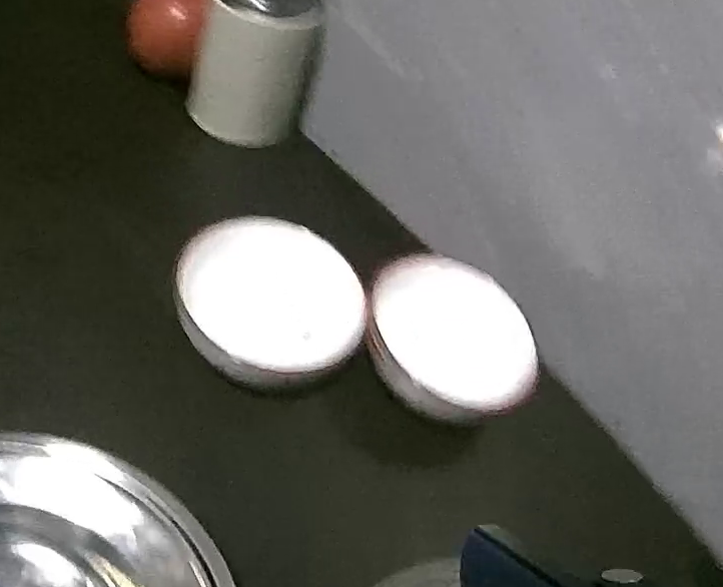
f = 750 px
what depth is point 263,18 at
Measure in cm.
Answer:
43.8 cm.
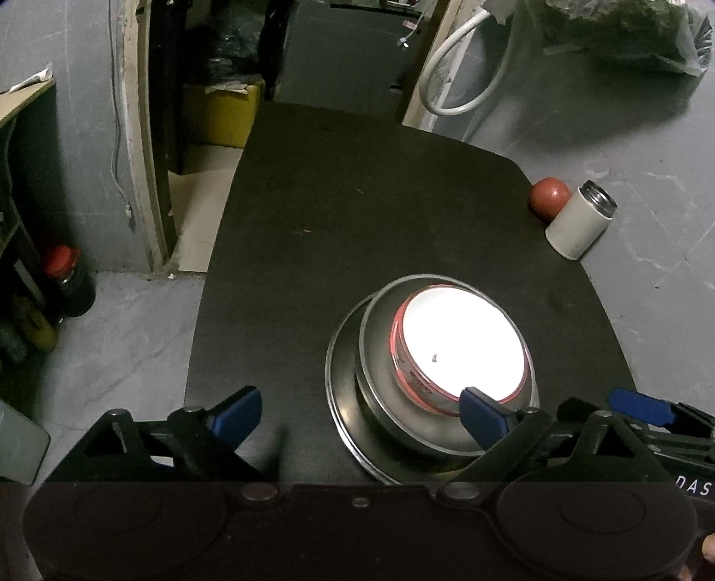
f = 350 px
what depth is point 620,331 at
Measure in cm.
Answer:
37.5 cm.
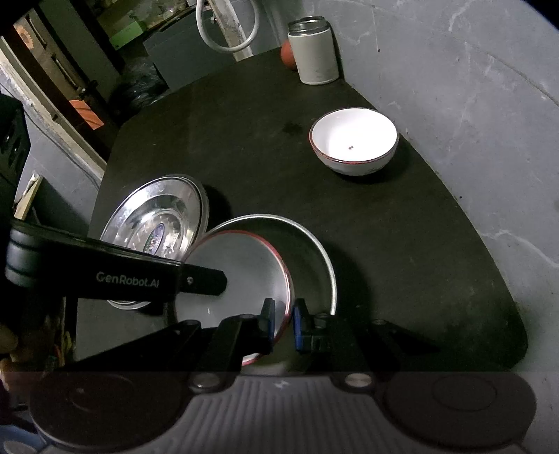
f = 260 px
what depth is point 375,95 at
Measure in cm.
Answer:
30.0 cm.
